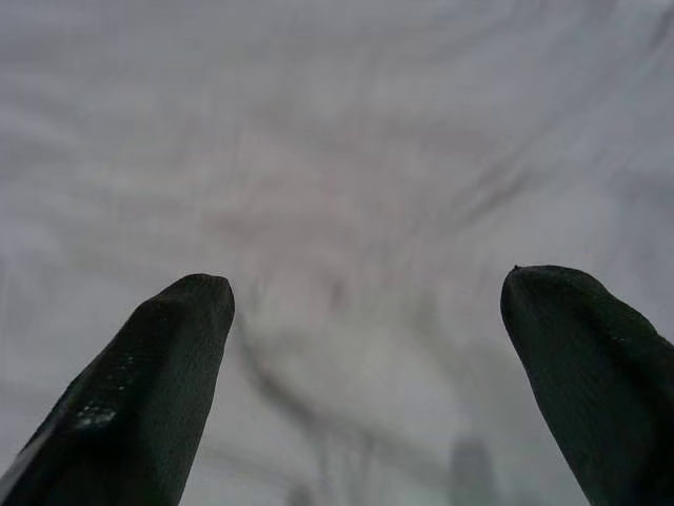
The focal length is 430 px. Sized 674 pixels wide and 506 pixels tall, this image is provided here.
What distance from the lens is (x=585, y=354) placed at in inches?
2.76

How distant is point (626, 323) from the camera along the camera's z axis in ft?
0.224

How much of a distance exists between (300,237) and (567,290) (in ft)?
0.928

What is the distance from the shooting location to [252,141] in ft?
1.432

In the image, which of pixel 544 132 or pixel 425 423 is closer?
pixel 425 423

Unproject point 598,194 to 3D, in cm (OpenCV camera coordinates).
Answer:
(16.6, -3.7, 26.8)

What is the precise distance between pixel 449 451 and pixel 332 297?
0.135 meters

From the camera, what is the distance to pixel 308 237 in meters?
0.350

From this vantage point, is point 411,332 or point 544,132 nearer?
point 411,332

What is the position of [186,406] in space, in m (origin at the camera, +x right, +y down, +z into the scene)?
(-0.026, 0.027, 0.074)

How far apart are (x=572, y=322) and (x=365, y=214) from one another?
11.11 inches

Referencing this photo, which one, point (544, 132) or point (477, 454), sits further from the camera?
point (544, 132)

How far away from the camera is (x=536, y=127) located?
37.0 cm

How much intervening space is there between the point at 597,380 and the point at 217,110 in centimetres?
48.2

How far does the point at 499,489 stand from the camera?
17.7 cm

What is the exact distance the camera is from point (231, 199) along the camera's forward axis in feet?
1.293

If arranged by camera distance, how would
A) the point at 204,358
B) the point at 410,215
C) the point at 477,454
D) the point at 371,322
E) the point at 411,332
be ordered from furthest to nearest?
the point at 410,215 → the point at 371,322 → the point at 411,332 → the point at 477,454 → the point at 204,358

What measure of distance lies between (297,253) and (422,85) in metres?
0.235

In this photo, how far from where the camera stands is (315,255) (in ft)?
1.101

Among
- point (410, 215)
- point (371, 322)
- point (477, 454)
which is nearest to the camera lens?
point (477, 454)

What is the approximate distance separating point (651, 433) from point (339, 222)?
0.302 metres

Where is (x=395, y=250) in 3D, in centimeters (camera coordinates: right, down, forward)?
(4.2, -0.1, 31.9)

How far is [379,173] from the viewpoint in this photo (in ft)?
1.241
